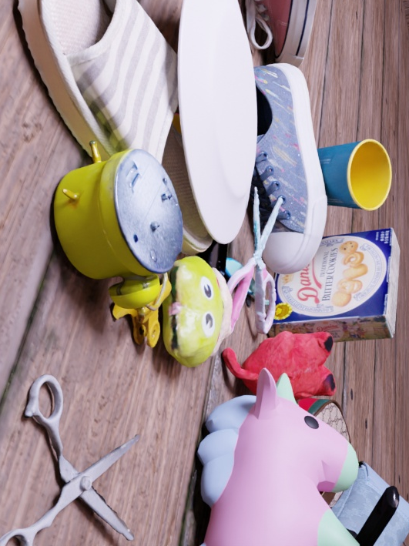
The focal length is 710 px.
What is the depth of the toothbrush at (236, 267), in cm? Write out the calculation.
Opposite edges: (224, 263), (269, 302)
Real size across the view ~ 6.3 cm
Size in the image = sqrt((269 - 224)**2 + (302 - 263)**2) = 60 px
Depth = focal length * real size / size in the image = 710 * 6.3 / 60 = 74.5 cm
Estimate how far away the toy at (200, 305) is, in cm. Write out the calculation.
Opposite edges: (195, 256), (195, 367)
Real size across the view ~ 9.3 cm
Size in the image = 367 - 256 = 111 px
Depth = focal length * real size / size in the image = 710 * 9.3 / 111 = 59.5 cm
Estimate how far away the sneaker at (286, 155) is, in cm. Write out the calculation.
Opposite edges: (274, 64), (299, 271)
Real size across the view ~ 22.8 cm
Size in the image = sqrt((299 - 274)**2 + (271 - 64)**2) = 209 px
Depth = focal length * real size / size in the image = 710 * 22.8 / 209 = 77.5 cm
